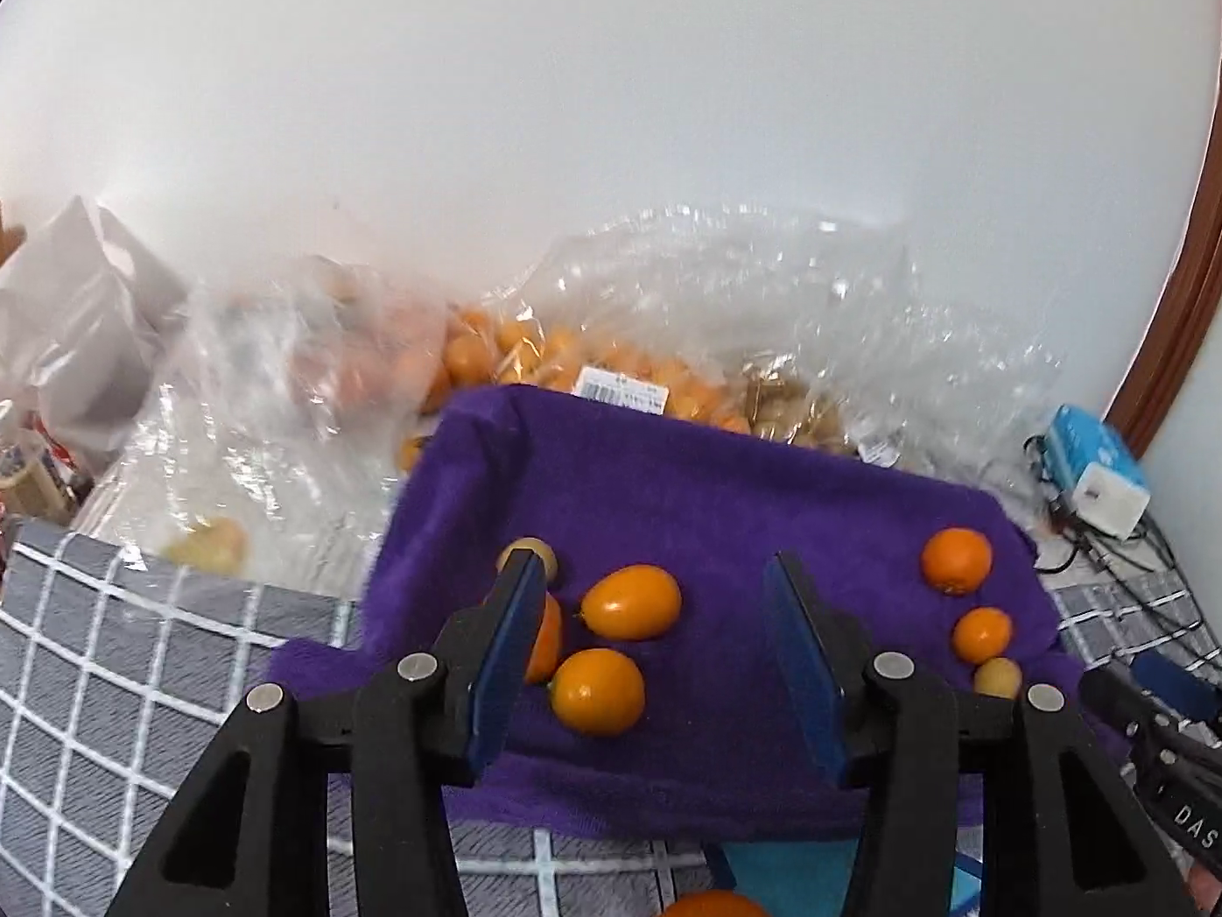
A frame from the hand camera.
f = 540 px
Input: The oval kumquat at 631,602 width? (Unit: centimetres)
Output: About 4.2 cm.
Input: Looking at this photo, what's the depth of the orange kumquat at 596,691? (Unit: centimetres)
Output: It's 17.0 cm away.
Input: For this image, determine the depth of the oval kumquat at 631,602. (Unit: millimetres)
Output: I'd estimate 208 mm.
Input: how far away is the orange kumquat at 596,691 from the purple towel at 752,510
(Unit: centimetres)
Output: Approximately 16.0 cm.
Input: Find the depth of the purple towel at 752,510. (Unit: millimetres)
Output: Estimated at 304 mm.
